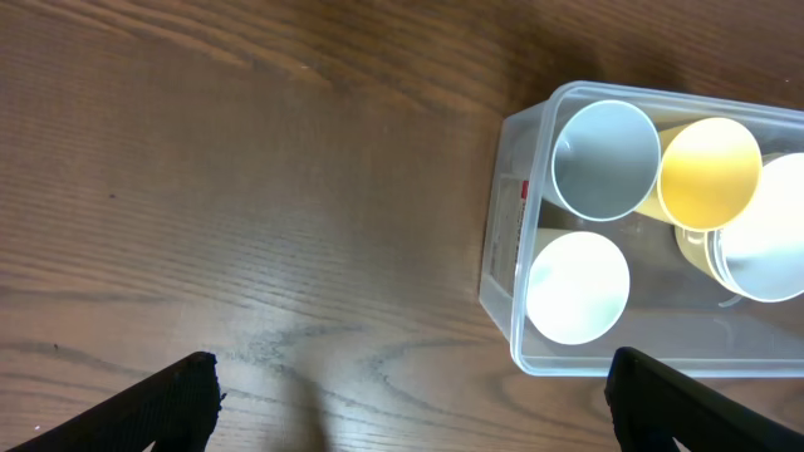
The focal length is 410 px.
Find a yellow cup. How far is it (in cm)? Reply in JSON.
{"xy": [710, 170], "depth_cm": 29.1}
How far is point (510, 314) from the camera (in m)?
0.257
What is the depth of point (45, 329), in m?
0.299
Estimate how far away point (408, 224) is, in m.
0.333
